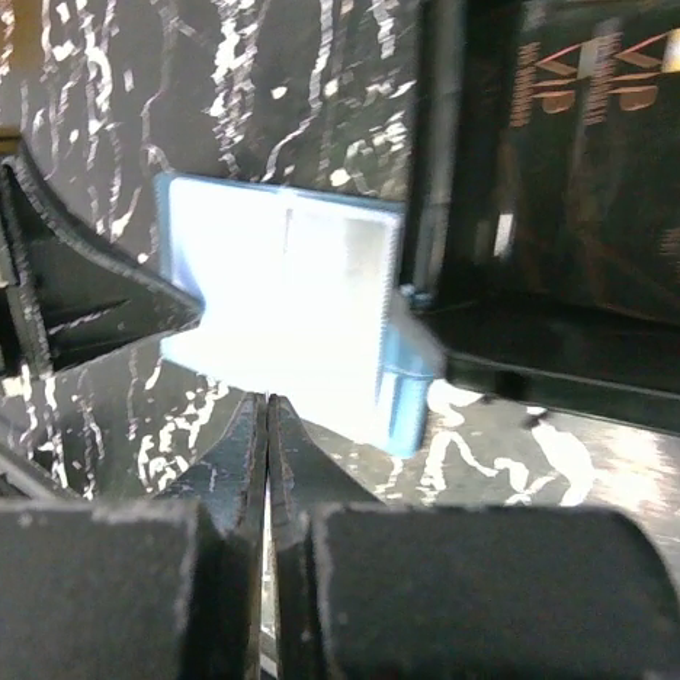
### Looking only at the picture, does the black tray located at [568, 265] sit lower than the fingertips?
No.

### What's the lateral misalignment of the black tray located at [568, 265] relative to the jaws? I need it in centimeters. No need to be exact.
Roughly 10 centimeters right for the black tray located at [568, 265].

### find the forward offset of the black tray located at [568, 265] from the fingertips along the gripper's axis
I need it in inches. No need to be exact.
The black tray located at [568, 265]: 2 inches.

